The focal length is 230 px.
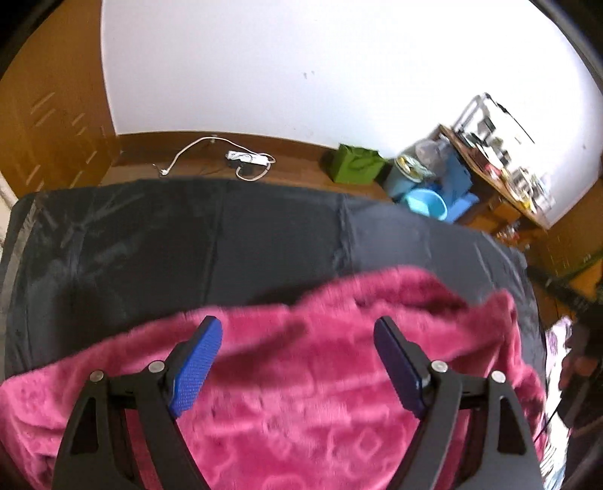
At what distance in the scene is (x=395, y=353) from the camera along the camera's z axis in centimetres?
8.3

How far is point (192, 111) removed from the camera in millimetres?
1010

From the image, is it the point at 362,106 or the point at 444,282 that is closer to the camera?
the point at 444,282

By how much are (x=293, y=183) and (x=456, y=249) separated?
3.666 ft

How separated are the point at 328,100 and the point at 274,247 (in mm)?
1168

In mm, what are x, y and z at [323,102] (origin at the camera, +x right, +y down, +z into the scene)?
(137, -837, 1064)

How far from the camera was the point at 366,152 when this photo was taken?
1295mm

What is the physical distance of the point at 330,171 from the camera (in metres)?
1.418

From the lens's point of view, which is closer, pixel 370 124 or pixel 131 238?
pixel 131 238

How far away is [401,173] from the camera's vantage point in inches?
50.98

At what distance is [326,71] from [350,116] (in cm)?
32.0

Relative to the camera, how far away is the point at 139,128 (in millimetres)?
1000

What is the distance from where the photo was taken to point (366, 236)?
0.967ft

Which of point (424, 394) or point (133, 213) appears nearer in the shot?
point (424, 394)

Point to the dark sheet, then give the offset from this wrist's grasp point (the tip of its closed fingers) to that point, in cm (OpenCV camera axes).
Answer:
(189,245), offset (-11.7, -4.6, 10.0)

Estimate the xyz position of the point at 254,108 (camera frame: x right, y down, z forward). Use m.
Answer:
(-0.237, -0.807, 1.069)

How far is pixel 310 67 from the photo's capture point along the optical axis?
0.869 meters

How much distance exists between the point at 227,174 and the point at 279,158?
358 mm
